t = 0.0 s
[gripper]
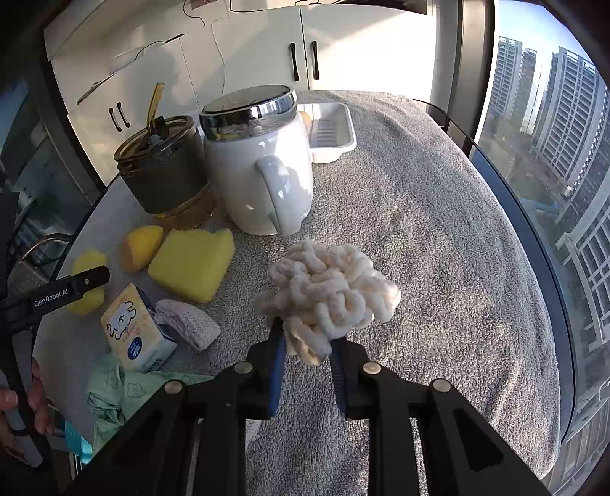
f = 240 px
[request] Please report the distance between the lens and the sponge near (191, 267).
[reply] Depth: 17.0 cm.
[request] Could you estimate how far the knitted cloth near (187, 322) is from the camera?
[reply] 14.5 cm, roughly.
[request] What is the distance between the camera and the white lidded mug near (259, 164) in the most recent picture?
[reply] Looks like 14.3 cm.
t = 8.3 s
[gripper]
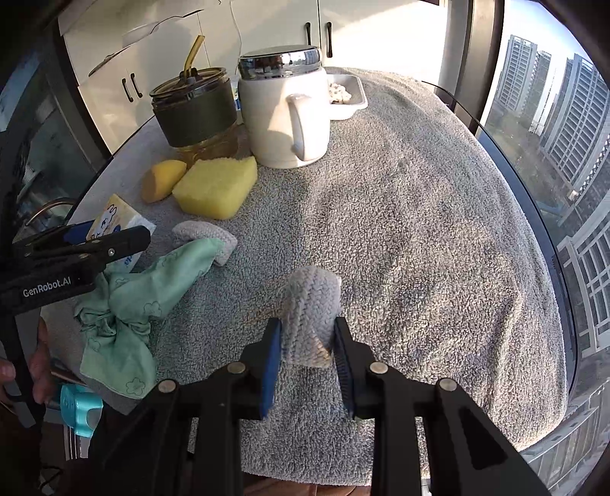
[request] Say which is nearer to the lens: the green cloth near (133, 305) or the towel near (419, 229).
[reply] The green cloth, it seems.
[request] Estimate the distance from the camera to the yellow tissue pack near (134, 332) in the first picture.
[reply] It's about 13.9 cm away.
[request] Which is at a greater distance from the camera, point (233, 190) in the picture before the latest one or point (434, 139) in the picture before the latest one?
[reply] Point (434, 139) in the picture before the latest one, by depth.
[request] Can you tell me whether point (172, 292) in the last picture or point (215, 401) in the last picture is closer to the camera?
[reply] Point (215, 401) in the last picture is closer.
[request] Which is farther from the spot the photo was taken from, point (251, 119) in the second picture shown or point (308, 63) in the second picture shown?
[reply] That would be point (251, 119) in the second picture shown.
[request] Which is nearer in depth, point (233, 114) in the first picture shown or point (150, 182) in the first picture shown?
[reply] Point (233, 114) in the first picture shown is nearer the lens.
